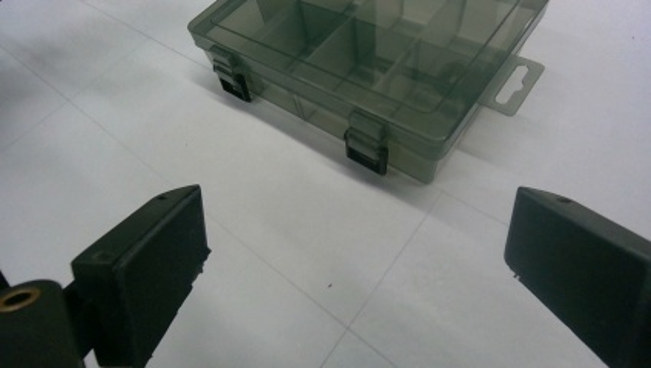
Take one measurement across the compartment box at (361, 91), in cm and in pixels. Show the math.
True size ≈ 19.7 cm
Edges: (228, 91), (527, 91)
Size in pixels = 527 - 228 = 299 px
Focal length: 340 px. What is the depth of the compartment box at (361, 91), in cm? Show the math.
Distance = focal length * true size / size in pixels = 340 * 19.7 / 299 = 22.4 cm
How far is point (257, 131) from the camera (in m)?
0.239
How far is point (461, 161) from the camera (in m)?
0.202
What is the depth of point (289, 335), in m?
0.169
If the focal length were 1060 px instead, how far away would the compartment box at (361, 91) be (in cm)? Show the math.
Distance = focal length * true size / size in pixels = 1060 * 19.7 / 299 = 69.8 cm
